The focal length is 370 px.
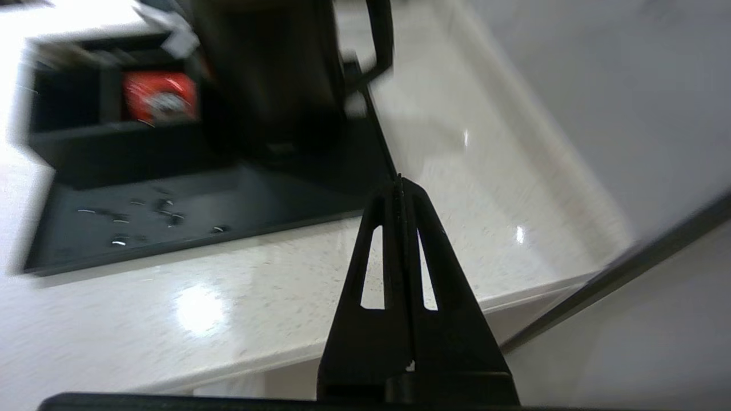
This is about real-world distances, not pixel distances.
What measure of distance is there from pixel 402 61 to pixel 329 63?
0.196 meters

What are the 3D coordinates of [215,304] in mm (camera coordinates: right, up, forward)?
(-124, -78, 298)

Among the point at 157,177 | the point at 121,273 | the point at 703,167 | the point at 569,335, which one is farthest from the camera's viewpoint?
the point at 569,335

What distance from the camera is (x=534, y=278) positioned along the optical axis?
1.122 feet

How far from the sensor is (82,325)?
286 mm

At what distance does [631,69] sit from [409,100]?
230 millimetres

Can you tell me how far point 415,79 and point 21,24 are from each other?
519 millimetres

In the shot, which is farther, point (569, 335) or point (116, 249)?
point (569, 335)

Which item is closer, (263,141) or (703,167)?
(703,167)

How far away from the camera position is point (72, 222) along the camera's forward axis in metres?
0.332

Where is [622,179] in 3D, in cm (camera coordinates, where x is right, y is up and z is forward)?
(21.8, 2.5, 31.6)

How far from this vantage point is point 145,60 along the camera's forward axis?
1.209 feet

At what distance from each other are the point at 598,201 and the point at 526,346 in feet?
1.142

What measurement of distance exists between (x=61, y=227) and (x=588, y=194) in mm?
482

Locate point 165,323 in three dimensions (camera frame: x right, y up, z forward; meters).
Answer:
(-0.160, -0.091, 0.288)

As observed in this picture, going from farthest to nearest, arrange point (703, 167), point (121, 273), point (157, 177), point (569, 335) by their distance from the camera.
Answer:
point (569, 335) → point (157, 177) → point (121, 273) → point (703, 167)

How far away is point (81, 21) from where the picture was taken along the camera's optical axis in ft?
1.592

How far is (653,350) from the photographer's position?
356 mm

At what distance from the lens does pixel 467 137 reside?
0.428 metres

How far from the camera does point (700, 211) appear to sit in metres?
0.262

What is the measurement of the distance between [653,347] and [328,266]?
1.060ft

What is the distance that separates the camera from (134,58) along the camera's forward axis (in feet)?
1.203

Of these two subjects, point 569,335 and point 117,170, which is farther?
point 569,335
